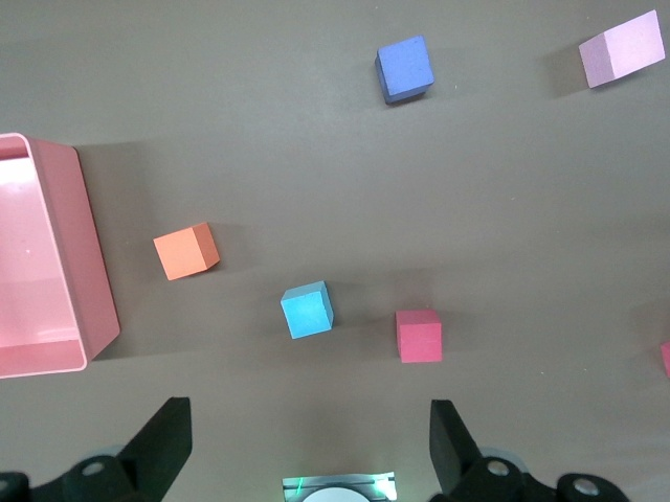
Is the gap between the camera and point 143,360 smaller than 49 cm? No
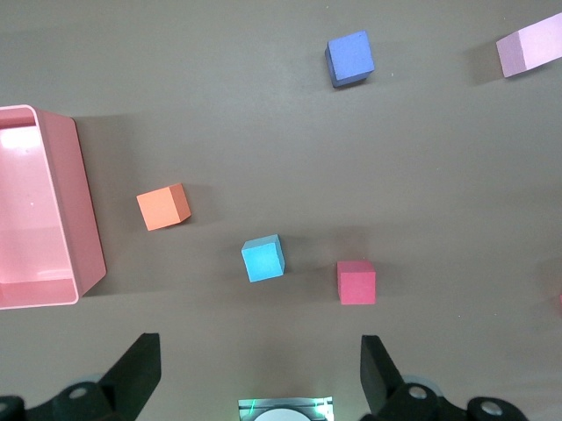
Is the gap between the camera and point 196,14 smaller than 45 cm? No
